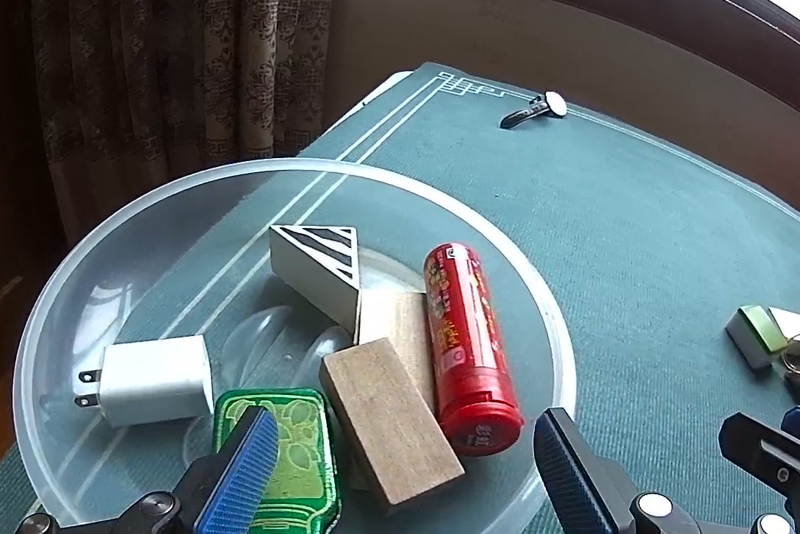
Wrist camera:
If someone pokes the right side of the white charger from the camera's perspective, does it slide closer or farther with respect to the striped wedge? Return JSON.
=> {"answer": "farther"}
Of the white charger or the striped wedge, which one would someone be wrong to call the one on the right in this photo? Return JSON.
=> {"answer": "the white charger"}
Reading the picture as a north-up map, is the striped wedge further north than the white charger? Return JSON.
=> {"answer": "yes"}
